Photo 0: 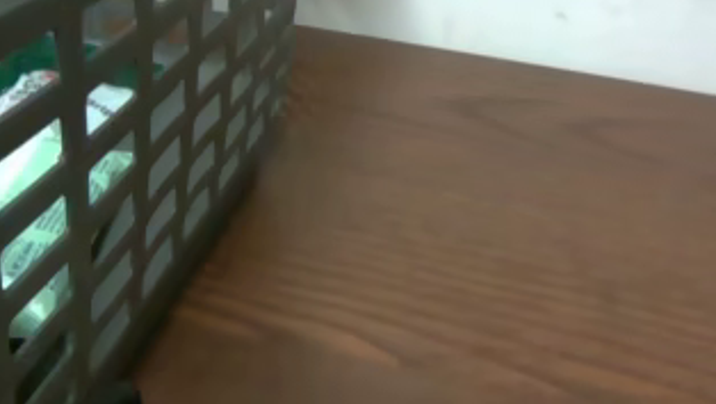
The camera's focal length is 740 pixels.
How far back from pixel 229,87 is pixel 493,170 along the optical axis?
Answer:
12.2 centimeters.
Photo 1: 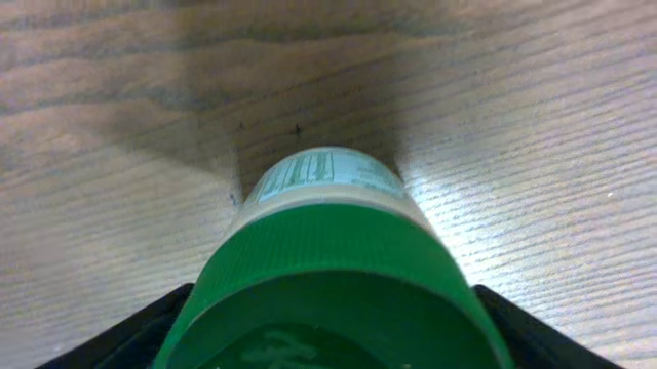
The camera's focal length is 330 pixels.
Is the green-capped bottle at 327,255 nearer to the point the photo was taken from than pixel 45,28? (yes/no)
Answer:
Yes.
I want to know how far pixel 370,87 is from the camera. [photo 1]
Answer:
12.1 centimeters.
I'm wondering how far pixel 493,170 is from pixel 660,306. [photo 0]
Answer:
13.7 centimeters.
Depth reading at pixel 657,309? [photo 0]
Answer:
36.0 centimeters.
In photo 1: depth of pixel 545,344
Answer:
6.1 centimeters.
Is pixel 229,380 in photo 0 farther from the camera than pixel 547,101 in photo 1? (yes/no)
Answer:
Yes.
